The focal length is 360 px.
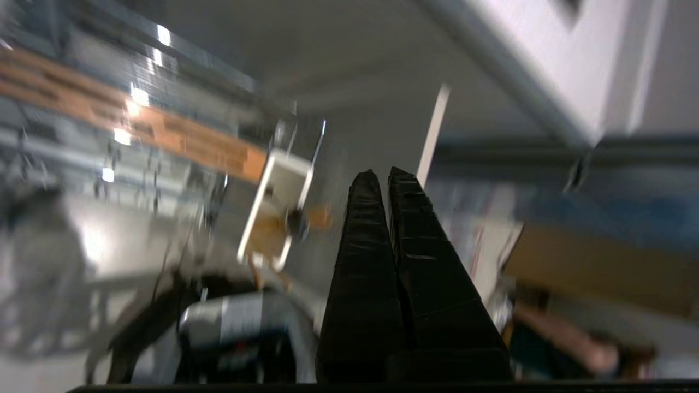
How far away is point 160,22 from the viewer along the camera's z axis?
535mm

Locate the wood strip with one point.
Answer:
(136, 123)

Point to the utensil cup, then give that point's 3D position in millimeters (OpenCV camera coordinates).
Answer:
(276,209), at (-111, 14, 548)
